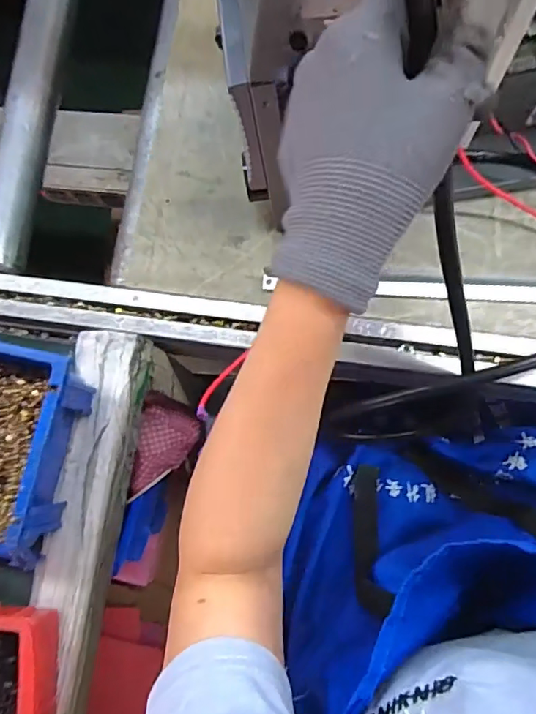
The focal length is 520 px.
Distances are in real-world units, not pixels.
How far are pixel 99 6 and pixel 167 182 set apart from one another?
378 millimetres

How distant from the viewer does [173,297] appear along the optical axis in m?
0.47

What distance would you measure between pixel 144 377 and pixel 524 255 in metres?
0.34

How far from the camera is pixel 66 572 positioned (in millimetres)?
399

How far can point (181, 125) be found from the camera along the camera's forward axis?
505mm

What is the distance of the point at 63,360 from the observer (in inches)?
14.70

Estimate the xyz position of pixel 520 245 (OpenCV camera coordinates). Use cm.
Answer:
(21.0, -9.0, 45.4)

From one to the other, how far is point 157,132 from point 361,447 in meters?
0.37

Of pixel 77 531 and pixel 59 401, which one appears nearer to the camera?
pixel 59 401

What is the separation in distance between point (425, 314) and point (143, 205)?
0.27 meters

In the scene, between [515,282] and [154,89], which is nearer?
[515,282]

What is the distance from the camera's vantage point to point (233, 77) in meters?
0.30

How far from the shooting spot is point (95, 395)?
0.43 meters

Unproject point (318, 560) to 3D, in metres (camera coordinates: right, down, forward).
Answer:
(0.050, 0.206, 0.499)

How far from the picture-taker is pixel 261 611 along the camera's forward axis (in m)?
0.30

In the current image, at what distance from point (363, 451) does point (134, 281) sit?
0.957ft

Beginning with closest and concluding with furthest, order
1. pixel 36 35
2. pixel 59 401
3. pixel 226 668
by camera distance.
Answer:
pixel 226 668
pixel 59 401
pixel 36 35

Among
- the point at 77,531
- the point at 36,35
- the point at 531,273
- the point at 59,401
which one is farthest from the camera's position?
the point at 36,35

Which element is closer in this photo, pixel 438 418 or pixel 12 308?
pixel 12 308

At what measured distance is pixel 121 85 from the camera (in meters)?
0.76

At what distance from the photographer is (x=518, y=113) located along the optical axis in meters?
0.45

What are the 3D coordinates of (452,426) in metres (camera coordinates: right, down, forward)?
(0.192, 0.076, 0.545)

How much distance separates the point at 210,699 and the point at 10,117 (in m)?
0.55
